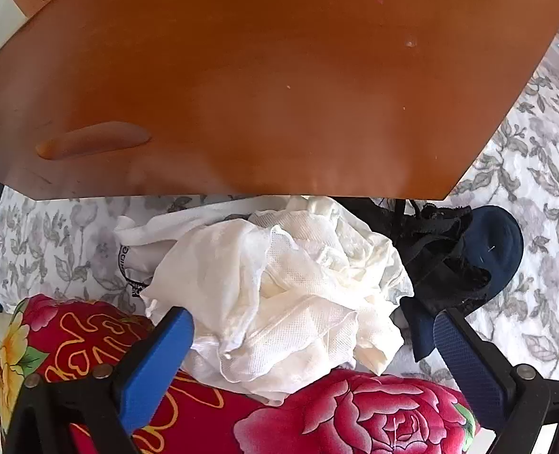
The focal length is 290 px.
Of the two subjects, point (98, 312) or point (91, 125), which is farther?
point (98, 312)

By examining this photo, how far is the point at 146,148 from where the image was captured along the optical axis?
12.7 cm

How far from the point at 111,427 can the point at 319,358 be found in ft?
0.370

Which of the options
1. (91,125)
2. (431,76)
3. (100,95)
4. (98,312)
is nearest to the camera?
(431,76)

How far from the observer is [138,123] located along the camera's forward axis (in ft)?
0.352

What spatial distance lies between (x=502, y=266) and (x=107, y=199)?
19.11 inches

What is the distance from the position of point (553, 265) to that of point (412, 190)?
0.807 feet

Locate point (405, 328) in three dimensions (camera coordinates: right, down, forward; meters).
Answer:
(0.114, 0.095, 0.238)

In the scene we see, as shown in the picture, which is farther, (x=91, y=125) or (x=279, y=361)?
(x=279, y=361)

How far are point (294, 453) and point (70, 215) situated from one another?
17.48 inches

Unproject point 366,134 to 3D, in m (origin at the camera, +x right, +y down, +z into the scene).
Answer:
(0.032, -0.035, 0.102)

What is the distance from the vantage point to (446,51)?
0.186 ft

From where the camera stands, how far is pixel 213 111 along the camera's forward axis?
99 millimetres

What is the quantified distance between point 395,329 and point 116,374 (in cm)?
14.8

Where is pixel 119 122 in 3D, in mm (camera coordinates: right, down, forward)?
(-70, -44, 107)

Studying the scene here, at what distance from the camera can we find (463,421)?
0.135 meters

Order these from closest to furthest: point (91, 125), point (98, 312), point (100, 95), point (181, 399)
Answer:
point (100, 95)
point (91, 125)
point (181, 399)
point (98, 312)

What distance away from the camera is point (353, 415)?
5.15 inches

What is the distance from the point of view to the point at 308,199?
16.6cm

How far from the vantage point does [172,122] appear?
106 mm

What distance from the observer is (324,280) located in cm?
13.8

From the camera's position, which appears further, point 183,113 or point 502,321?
point 502,321

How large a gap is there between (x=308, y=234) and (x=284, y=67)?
9.7 centimetres
